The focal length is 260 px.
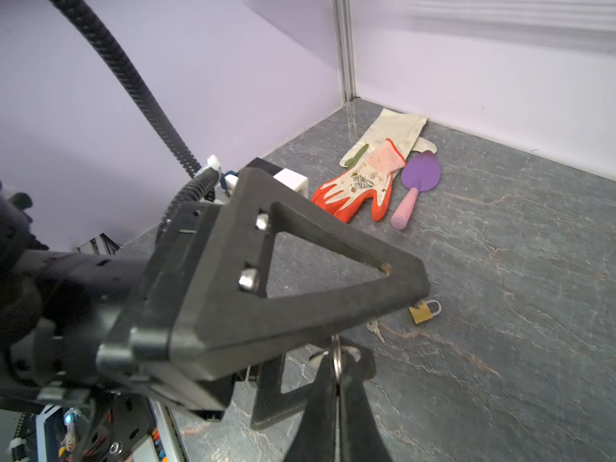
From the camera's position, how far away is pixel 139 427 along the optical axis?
333 mm

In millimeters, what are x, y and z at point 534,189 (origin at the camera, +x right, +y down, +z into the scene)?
(401, -68, 414)

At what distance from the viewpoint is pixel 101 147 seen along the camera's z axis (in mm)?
509

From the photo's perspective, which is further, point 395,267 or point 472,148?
point 472,148

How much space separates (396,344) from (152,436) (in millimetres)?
307

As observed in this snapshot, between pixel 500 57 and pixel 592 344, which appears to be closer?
pixel 592 344

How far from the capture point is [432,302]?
0.34 metres

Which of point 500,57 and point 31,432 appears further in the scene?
point 500,57

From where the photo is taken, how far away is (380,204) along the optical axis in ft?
1.47

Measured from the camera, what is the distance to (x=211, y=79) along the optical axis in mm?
560

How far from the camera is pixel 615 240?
0.33 m

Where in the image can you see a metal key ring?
(336, 354)

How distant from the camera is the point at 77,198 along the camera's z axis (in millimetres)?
536

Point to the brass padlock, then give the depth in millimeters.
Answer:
[424, 313], 327 millimeters

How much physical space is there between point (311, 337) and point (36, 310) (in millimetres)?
107

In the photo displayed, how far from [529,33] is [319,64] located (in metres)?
0.48

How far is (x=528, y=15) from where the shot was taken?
0.39m

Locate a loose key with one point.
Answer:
[375, 330]

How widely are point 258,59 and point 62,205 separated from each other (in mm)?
475

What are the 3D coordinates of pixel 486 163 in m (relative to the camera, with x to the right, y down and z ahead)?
(0.358, -0.125, 0.477)
